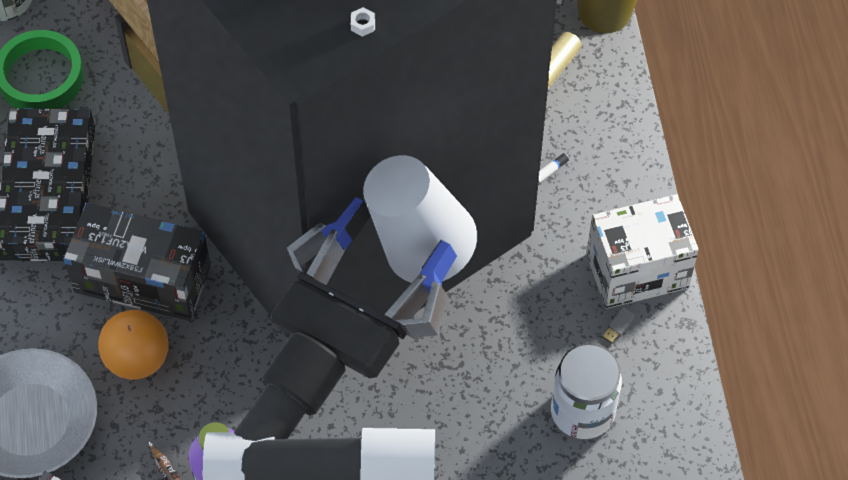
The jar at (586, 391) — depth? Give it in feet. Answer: About 6.8 feet.
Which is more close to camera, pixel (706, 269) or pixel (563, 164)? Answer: Pixel (563, 164).
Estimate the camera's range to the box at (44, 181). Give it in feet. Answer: About 7.3 feet.
